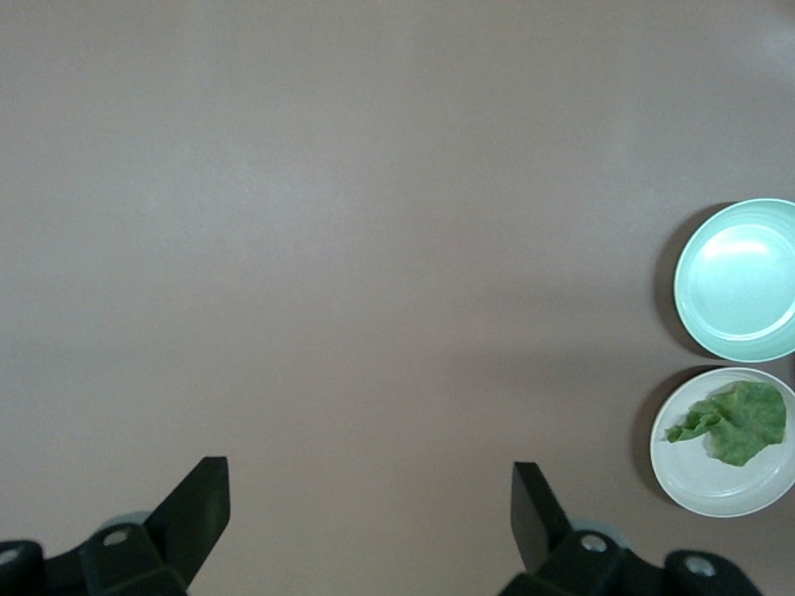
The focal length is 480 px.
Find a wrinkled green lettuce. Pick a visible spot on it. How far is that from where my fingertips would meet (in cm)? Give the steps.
Where the fingertips would meet: pixel (371, 485), depth ≈ 16.4 cm
Wrinkled green lettuce: pixel (743, 419), depth ≈ 60.2 cm
Forward = object depth - fingertip depth = 60.2 - 16.4 = 43.8 cm
Right of the fingertips ≈ 44.2 cm
Down from the fingertips ≈ 8.4 cm
Straight-line distance = √(forward² + right² + down²) = √(43.8² + 44.2² + 8.4²) = 62.8 cm
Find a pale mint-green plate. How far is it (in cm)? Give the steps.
Pixel: (735, 270)
Opposite edges: (734, 205), (734, 359)
Size in pixels = 359 - 205 = 154 px
Physical size ≈ 18.8 cm
Depth = focal length × physical size / size in pixels = 480 × 18.8 / 154 = 58.6 cm
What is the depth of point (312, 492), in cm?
64.3
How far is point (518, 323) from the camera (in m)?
0.610
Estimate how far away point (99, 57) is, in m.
0.578
